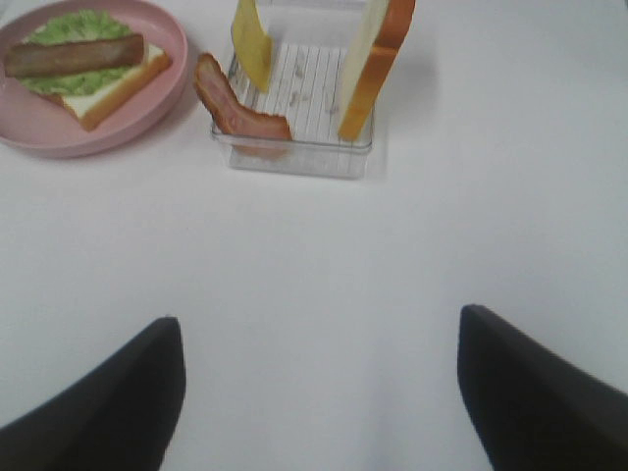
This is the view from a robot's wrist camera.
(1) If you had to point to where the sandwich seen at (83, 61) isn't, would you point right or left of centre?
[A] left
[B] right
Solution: [B]
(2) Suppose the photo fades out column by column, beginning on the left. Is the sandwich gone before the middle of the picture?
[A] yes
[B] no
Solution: [A]
